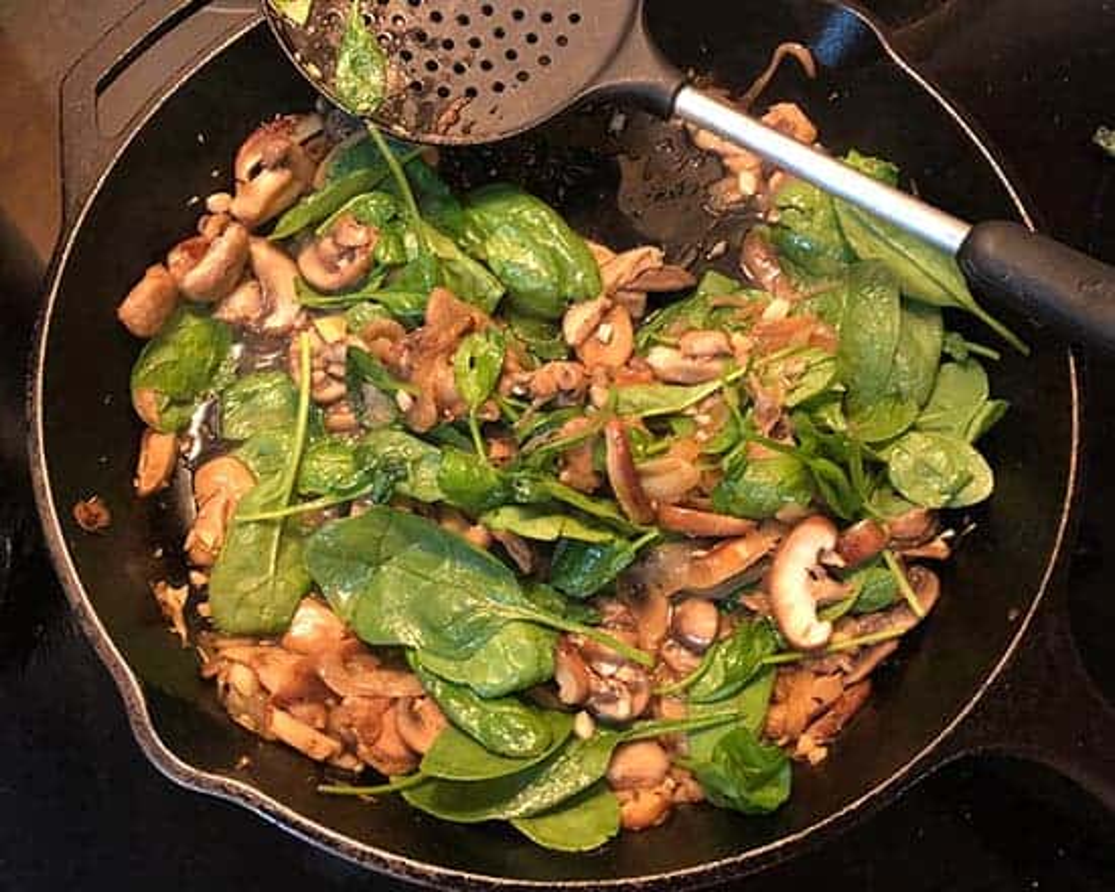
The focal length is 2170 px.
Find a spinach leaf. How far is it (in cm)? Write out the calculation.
Position in the image: (424, 584)
Opposite edges: (307, 552), (647, 657)
Size in pixels = √((647 − 307)² + (657 − 552)²) = 356 px
Physical size ≈ 10.3 cm
Depth = focal length × physical size / size in pixels = 2170 × 10.3 / 356 = 62.8 cm
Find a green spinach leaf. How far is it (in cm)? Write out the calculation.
Position in the image: (181, 369)
Opposite edges: (149, 422), (213, 319)
Size in pixels = √((213 − 149)² + (422 − 319)²) = 121 px
Physical size ≈ 3.8 cm
Depth = focal length × physical size / size in pixels = 2170 × 3.8 / 121 = 68.1 cm
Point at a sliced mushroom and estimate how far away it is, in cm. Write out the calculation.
Position in the image: (801, 582)
Opposite edges: (795, 647), (809, 517)
Size in pixels = √((809 − 795)² + (647 − 517)²) = 131 px
Physical size ≈ 3.8 cm
Depth = focal length × physical size / size in pixels = 2170 × 3.8 / 131 = 62.9 cm
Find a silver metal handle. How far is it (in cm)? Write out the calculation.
Position in the image: (822, 171)
Opposite edges: (676, 98), (963, 240)
Size in pixels = √((963 − 676)² + (240 − 98)²) = 320 px
Physical size ≈ 8.9 cm
Depth = focal length × physical size / size in pixels = 2170 × 8.9 / 320 = 60.4 cm
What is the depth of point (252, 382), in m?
0.676
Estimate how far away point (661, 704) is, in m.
0.642
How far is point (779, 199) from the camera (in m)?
0.669
